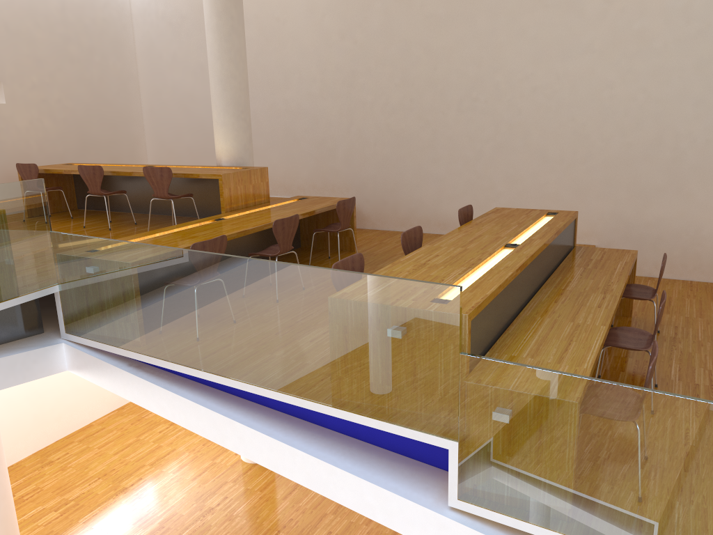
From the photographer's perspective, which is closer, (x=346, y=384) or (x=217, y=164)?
(x=346, y=384)

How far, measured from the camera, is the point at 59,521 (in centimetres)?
711

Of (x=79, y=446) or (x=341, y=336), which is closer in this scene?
(x=341, y=336)

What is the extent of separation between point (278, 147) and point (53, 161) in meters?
3.06

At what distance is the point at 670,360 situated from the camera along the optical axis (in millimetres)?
4579

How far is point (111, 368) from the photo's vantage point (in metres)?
4.31

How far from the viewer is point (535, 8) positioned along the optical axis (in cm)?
670

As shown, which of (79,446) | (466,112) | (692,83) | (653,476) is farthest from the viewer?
(79,446)

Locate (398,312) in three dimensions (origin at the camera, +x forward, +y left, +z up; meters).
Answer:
(2.97, -0.20, -0.22)

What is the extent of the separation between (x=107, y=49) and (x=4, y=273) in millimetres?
6016

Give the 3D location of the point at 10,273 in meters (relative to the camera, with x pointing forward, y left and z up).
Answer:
(4.16, 2.34, -0.04)

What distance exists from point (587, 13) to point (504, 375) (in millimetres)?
5184

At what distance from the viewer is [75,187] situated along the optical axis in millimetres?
8163

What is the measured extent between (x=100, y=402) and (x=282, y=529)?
170 inches

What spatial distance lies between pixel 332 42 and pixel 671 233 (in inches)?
183

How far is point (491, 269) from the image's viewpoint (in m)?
3.70

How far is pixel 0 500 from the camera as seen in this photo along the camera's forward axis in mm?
6169

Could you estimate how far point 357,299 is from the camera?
10.1 ft

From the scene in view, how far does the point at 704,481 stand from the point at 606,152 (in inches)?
196

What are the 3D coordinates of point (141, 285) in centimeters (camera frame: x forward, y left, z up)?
(399, 139, -11)

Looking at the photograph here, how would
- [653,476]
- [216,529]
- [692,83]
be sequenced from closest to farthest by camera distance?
[653,476] → [692,83] → [216,529]

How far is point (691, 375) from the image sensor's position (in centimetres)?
433

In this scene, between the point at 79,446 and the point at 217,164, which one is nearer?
the point at 217,164
